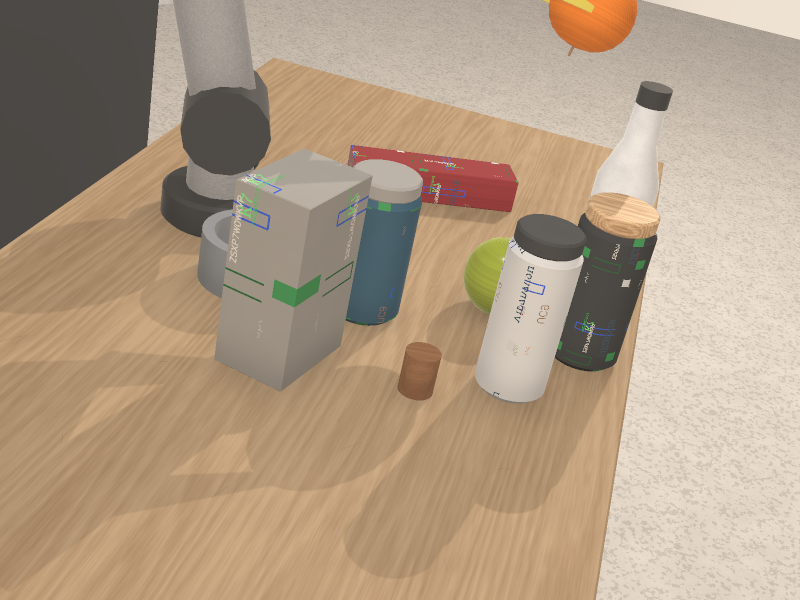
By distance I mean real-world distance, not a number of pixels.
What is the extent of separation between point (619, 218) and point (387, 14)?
3.479m

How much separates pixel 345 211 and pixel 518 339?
175mm

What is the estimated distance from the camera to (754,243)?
298.1 centimetres

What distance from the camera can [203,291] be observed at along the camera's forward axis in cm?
101.1

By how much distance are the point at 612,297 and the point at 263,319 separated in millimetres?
306

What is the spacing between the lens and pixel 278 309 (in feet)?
2.843

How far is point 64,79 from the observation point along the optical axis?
142.6cm

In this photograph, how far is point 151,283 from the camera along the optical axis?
100.6 centimetres

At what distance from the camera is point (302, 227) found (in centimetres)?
82.7

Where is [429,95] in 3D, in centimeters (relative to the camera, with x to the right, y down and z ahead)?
(9.3, -64.6, 353.4)

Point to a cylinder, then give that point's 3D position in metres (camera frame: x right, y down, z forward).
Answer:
(419, 371), at (0.016, 0.058, 0.909)

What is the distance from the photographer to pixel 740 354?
2.429m

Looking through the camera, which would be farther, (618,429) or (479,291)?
(479,291)

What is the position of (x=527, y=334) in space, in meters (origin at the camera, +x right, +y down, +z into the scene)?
(0.103, 0.028, 0.905)

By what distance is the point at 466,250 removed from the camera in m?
1.183

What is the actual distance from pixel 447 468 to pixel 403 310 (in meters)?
0.232

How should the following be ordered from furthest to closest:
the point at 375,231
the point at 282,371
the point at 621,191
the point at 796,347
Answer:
the point at 796,347, the point at 621,191, the point at 375,231, the point at 282,371

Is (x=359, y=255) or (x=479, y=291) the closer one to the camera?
(x=359, y=255)
